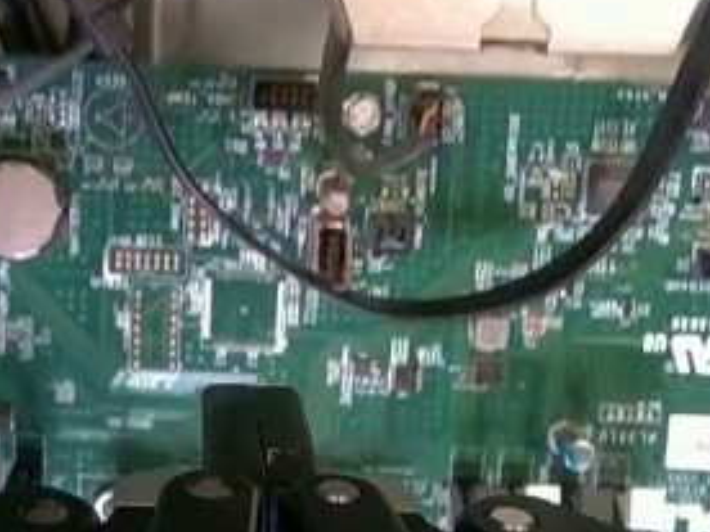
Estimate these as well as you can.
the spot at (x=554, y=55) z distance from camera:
12.8 cm.
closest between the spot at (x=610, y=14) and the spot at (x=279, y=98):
The spot at (x=610, y=14).
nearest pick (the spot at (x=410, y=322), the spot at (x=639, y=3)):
The spot at (x=639, y=3).
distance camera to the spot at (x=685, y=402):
23.1 cm.
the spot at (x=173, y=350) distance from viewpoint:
21.6 cm.
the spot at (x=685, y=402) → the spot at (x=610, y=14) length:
12.6 cm.
